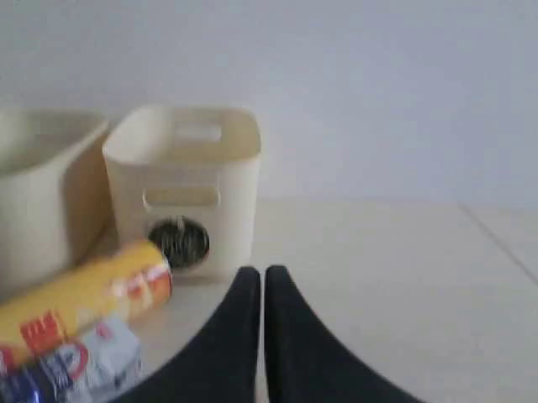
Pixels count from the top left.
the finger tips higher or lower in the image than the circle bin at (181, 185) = lower
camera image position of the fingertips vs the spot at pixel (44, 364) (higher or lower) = higher
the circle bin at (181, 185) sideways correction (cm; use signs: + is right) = -8.6
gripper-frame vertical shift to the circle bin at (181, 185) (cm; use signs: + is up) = -8.0
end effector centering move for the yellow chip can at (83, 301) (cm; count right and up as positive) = -15.5, -14.9
